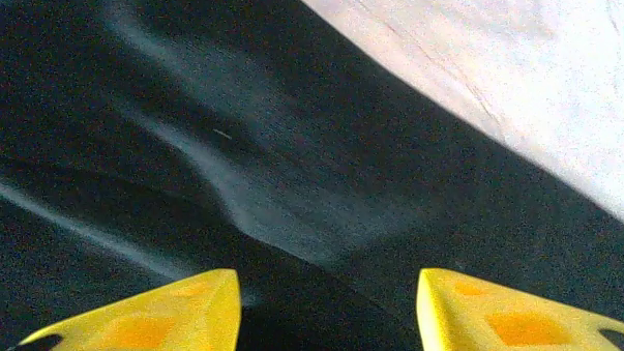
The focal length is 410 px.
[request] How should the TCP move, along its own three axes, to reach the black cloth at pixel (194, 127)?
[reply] Left 4.1 cm, up 2.0 cm and forward 4.5 cm
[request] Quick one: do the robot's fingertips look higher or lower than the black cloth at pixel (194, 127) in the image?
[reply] Lower
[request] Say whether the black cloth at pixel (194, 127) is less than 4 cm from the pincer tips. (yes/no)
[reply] No
